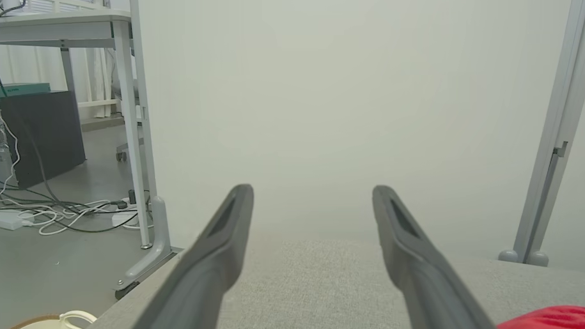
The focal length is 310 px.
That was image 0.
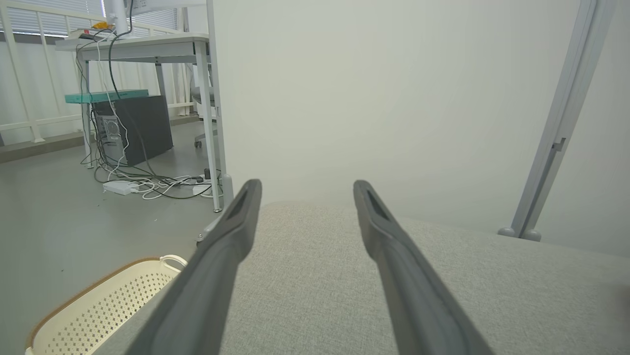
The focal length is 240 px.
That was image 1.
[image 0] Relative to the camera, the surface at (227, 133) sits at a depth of 829 millimeters.
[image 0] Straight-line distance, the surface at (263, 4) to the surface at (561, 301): 754 millimeters.
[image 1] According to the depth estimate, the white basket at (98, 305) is 529 millimeters from the camera.
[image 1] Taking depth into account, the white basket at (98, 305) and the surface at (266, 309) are 543 millimeters apart.
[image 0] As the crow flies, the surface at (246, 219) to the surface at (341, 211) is 707 millimeters.
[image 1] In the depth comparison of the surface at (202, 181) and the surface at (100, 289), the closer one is the surface at (100, 289).
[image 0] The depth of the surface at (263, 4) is 714 millimeters.
